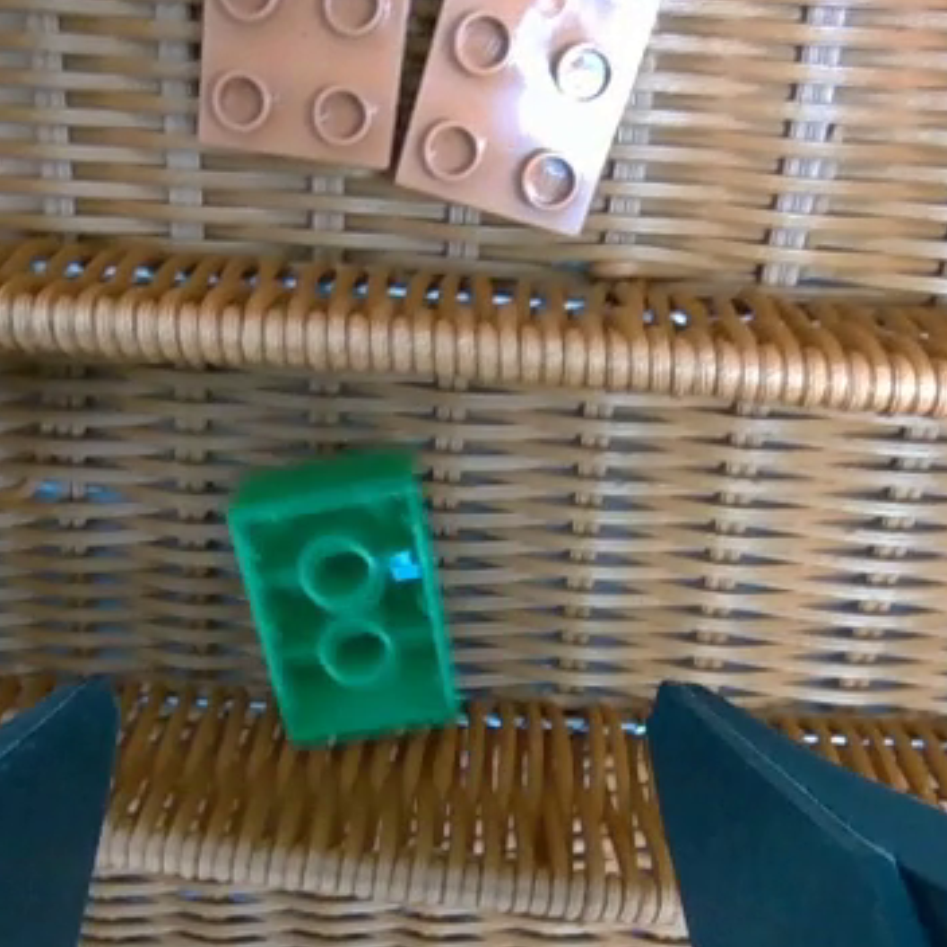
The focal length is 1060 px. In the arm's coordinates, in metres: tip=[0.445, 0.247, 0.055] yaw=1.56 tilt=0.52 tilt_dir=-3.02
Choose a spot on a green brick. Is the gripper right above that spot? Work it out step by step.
Green brick: pixel (334, 542)
Where the gripper would land: (394, 617)
Gap right in the image: about -0.009 m
Gap up in the image: about 0.014 m
Image right, in the arm's axes = (cos(yaw), sin(yaw)) = (cos(1.56), sin(1.56)) = (0.011, 1.000)
Image up, in the arm's axes = (-sin(yaw), cos(yaw)) = (-1.000, 0.011)
Move = gap right * image right + gap up * image up = -0.009 * (0.011, 1.000) + 0.014 * (-1.000, 0.011) = (-0.014, -0.009) m
New position = tip + move = (0.445, 0.247) + (-0.014, -0.009) = (0.431, 0.238) m
Length of the move = sqrt((-0.014)^2 + (-0.009)^2) = 0.017 m
Lined up (within 0.02 m)? 0.017 < 0.02, so yes
